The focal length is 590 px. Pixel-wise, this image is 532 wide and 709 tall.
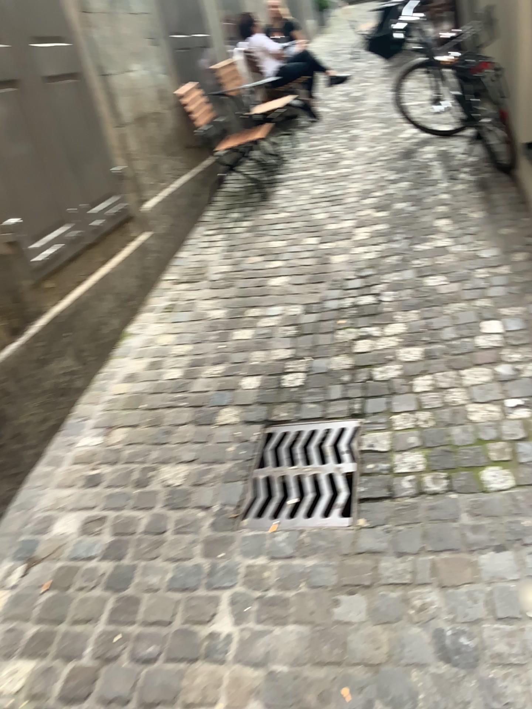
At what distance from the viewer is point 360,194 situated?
430cm

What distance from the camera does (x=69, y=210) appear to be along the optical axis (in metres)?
2.74

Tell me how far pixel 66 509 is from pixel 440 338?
5.35 ft

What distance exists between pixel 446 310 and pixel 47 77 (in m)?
2.11

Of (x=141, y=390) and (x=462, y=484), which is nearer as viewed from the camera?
(x=462, y=484)

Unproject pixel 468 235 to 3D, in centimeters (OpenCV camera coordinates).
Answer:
(113, -62, 326)

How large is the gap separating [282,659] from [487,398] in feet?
3.72

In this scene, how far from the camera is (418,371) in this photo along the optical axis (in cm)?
235

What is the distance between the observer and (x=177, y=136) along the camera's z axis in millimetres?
4281

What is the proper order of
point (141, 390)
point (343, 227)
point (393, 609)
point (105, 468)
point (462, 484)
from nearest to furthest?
point (393, 609)
point (462, 484)
point (105, 468)
point (141, 390)
point (343, 227)

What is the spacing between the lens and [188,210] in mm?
4320

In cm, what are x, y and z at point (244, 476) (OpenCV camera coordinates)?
(-7, 46, 211)

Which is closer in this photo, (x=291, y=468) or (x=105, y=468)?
(x=291, y=468)

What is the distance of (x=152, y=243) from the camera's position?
3.56 metres

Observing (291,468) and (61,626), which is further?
(291,468)

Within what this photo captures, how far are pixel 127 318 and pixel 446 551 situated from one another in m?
2.11

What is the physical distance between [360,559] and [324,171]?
386 cm

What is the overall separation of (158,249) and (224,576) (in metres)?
2.35

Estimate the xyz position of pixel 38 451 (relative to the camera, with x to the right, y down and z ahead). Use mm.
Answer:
(-899, 417, 2346)

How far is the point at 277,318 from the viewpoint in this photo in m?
3.01

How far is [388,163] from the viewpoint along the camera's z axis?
4754 millimetres

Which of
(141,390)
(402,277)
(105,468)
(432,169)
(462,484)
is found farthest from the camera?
(432,169)

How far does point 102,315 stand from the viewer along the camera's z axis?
291 centimetres
